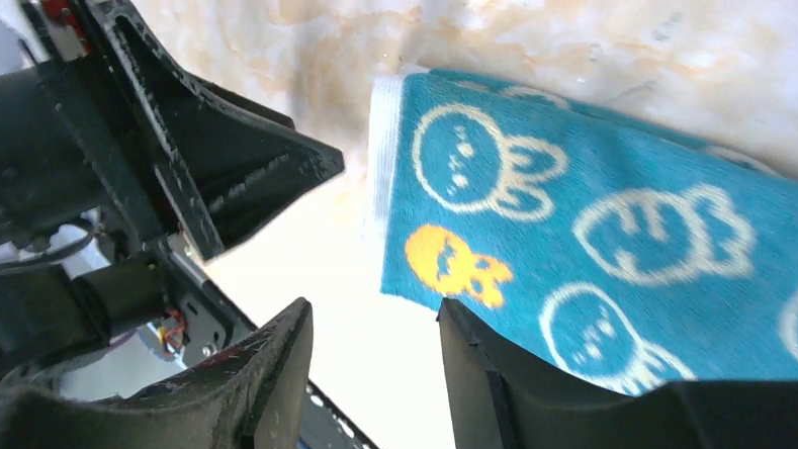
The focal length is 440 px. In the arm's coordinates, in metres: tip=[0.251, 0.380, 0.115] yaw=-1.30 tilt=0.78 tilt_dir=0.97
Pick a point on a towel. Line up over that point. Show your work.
Towel: pixel (618, 238)
Going straight down, the gripper lands at: (469, 246)
Offset right in the image ≈ 0.064 m
Offset up in the image ≈ 0.015 m
Image right, in the arm's axes = (cos(yaw), sin(yaw)) = (cos(-1.30), sin(-1.30)) = (0.267, -0.964)
Image up, in the arm's axes = (-sin(yaw), cos(yaw)) = (0.964, 0.267)
Move = offset right × image right + offset up × image up = 0.064 × (0.267, -0.964) + 0.015 × (0.964, 0.267) = (0.032, -0.058) m
New position = tip + move = (0.251, 0.380) + (0.032, -0.058) = (0.283, 0.322) m
Distance to move = √(0.032² + (-0.058)²) = 0.066 m
Lined up already (within 0.02 m)? 0.066 ≥ 0.02, so no
